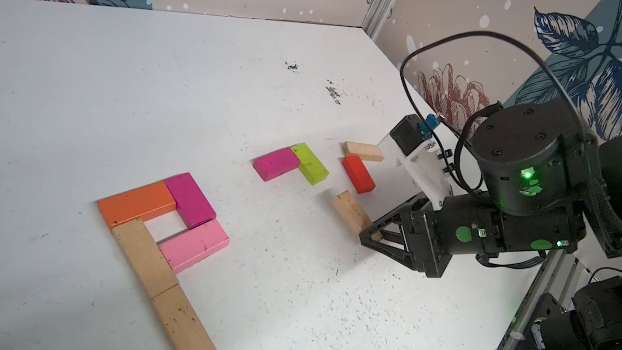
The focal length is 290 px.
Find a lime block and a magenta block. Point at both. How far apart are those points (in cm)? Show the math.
Lime block: at (310, 163), depth ≈ 43.0 cm
Magenta block: at (276, 163), depth ≈ 40.2 cm
Difference in the image plane ≈ 4.3 cm
Depth difference = 43.0 - 40.2 = 2.8 cm
Straight-line distance = √(difference in the image plane² + depth difference²) = √(4.3² + 2.8²) = 5.1 cm
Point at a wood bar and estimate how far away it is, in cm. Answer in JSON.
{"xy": [350, 211], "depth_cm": 40.0}
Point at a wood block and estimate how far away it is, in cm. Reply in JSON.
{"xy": [363, 151], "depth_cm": 50.7}
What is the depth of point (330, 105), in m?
0.560
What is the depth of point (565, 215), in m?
0.230
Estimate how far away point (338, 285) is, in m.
0.360
